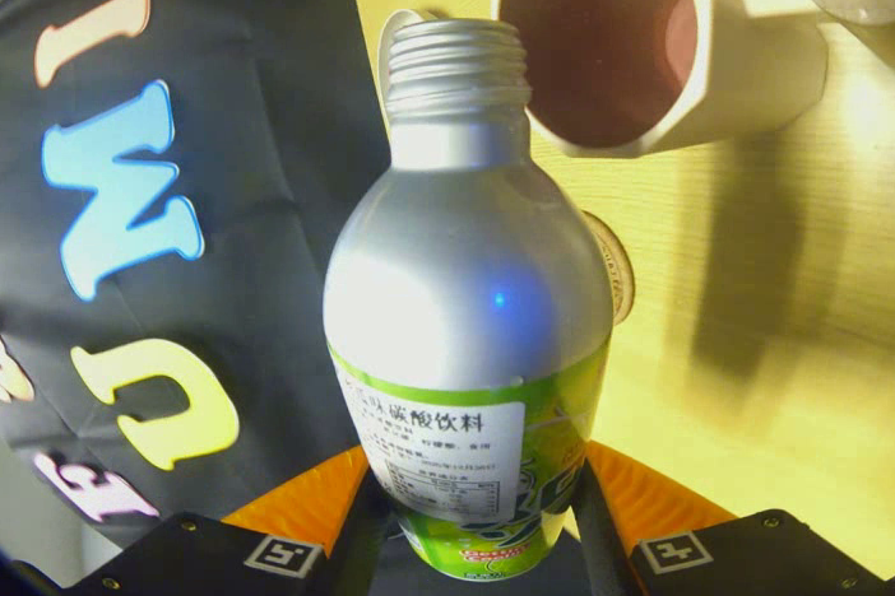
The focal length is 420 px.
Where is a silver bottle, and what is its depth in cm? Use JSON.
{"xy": [465, 299], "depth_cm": 6.9}
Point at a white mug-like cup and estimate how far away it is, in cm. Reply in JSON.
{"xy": [658, 70], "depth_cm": 15.6}
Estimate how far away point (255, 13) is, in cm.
50.0
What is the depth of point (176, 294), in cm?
55.6
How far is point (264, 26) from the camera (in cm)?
51.7
